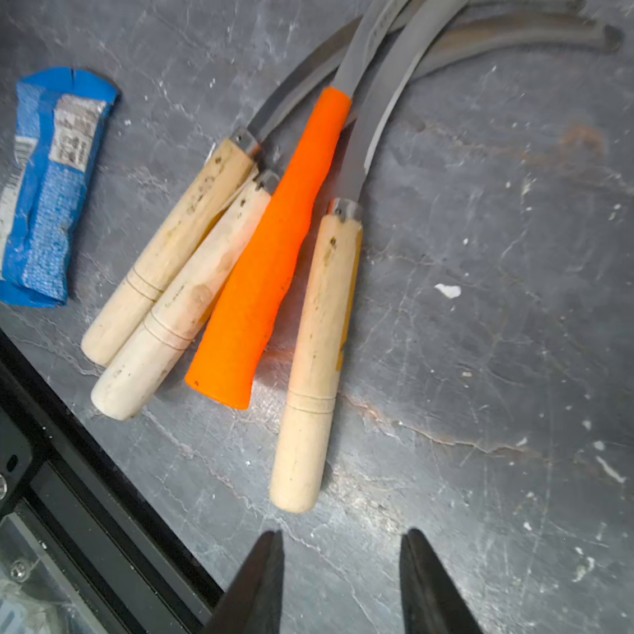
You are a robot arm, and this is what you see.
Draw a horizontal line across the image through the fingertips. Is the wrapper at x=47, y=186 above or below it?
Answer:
above
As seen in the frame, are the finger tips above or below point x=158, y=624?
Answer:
above
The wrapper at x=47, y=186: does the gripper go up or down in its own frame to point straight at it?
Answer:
up
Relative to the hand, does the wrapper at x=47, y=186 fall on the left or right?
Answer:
left
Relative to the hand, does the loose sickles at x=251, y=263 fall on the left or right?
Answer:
left
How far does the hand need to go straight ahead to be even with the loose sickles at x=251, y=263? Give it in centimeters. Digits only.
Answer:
10
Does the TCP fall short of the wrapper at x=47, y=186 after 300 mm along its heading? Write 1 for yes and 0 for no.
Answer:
0
